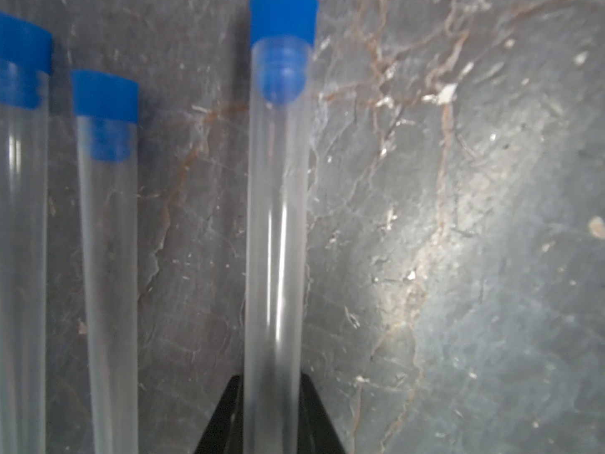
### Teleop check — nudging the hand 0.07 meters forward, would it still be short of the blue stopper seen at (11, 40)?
No.

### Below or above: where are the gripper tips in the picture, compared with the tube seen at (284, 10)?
Below.

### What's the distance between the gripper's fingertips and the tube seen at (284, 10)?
Approximately 0.104 meters.

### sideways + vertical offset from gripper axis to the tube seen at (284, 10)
0.004 meters right, then 0.102 meters up.

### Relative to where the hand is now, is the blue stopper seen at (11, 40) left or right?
Left.

